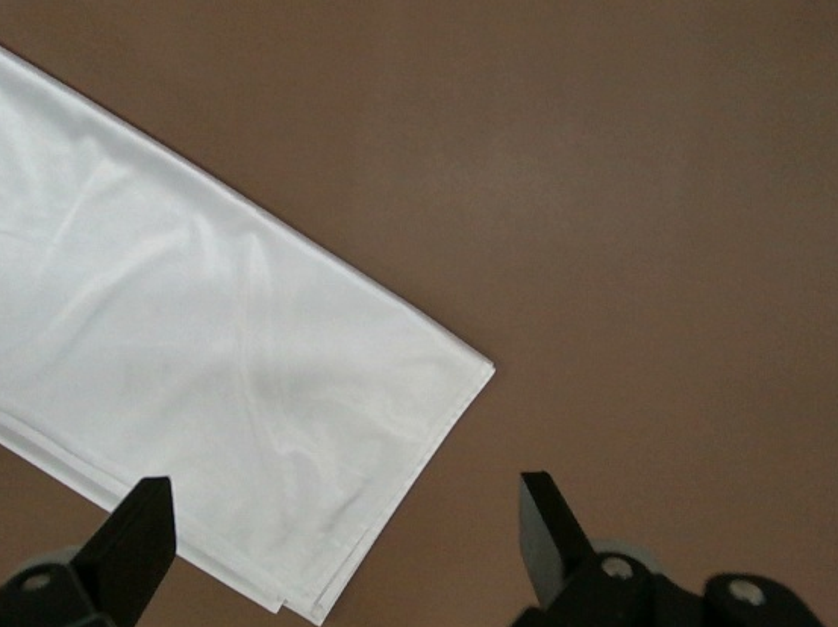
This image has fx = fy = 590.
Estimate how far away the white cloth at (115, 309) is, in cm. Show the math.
Actual size ≈ 35.6 cm
Endpoints: (23, 457), (201, 172)
Size in the image = sqrt((201 - 23)^2 + (457 - 172)^2) = 336 px
Distance from the camera = focal length * actual size / size in the image = 590 * 35.6 / 336 = 62.5 cm
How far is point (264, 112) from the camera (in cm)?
59.3
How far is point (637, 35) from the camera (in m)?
0.578
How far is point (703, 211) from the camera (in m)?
0.585
